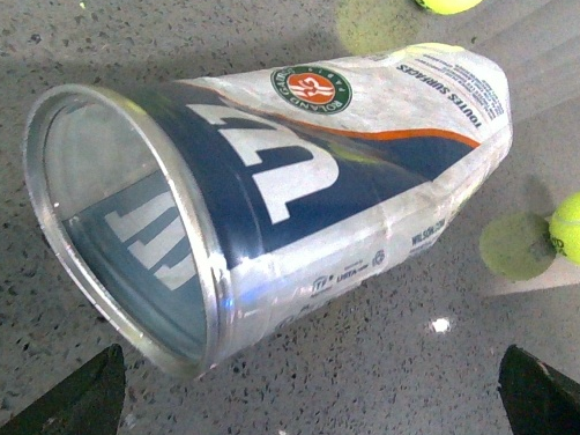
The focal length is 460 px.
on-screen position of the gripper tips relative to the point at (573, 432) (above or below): above
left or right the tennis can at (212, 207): left
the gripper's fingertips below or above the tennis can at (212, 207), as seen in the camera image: below
